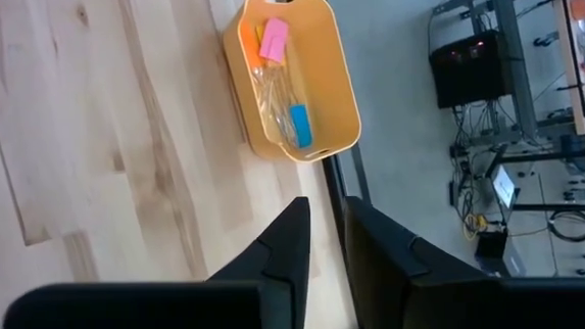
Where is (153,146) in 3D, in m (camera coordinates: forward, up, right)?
(0.351, 0.019, -0.145)

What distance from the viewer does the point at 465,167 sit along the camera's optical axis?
277.8 centimetres

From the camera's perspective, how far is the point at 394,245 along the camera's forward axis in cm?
7.2

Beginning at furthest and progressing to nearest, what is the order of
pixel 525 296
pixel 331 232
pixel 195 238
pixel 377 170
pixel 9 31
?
pixel 377 170
pixel 331 232
pixel 195 238
pixel 9 31
pixel 525 296

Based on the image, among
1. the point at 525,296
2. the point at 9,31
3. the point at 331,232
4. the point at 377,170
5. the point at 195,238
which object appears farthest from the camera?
the point at 377,170

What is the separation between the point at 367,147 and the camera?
199.7 cm

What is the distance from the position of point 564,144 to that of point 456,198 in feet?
3.543

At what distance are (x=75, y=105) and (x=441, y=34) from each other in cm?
310.9

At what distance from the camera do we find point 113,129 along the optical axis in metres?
0.327

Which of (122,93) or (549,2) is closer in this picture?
(122,93)

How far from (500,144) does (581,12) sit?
1149 millimetres

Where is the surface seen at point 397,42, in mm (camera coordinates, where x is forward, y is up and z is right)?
(2360, 881, 760)

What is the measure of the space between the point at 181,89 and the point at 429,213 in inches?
91.60

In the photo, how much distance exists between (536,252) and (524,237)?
0.362m

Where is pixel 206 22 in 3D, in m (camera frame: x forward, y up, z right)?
(0.403, 0.172, -0.104)

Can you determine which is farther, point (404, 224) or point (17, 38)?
point (404, 224)

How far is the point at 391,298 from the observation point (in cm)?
6.9

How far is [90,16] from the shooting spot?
12.67 inches

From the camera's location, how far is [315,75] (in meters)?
0.475

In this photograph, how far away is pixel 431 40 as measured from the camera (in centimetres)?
269.8

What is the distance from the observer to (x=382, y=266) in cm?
7.3

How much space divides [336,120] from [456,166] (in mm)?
2599
